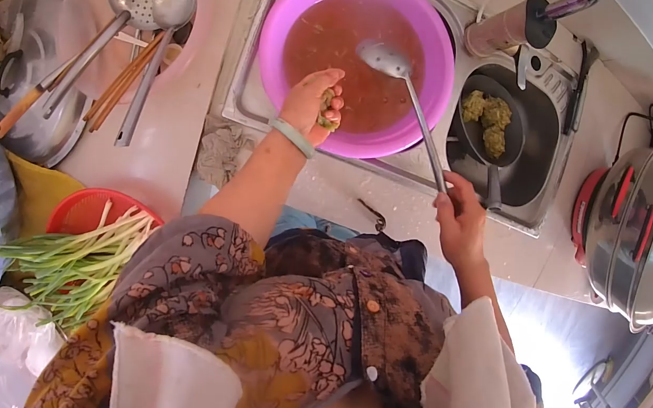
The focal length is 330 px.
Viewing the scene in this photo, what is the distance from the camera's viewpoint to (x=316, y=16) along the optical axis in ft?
1.766

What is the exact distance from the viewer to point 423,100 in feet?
1.831

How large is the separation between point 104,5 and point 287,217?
616 mm

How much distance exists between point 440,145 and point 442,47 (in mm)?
179

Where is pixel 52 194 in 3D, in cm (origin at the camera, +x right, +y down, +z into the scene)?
(-56.5, 0.3, 50.4)

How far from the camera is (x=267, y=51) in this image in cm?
50.6

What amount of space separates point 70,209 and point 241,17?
20.33 inches

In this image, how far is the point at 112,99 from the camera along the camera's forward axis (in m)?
0.386

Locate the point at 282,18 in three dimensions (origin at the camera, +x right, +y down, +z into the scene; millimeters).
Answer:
(-66, -319, 494)

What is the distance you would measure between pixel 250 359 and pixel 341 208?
402 mm

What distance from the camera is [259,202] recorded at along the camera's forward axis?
1.227 ft

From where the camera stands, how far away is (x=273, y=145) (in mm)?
395

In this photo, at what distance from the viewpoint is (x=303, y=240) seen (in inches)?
16.29

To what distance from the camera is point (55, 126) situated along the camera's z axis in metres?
0.476

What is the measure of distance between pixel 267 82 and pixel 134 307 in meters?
0.430

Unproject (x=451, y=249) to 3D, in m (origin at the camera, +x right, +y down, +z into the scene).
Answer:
(0.168, 0.064, 0.411)

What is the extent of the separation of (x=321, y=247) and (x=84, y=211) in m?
0.491

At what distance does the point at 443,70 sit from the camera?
1.736 feet
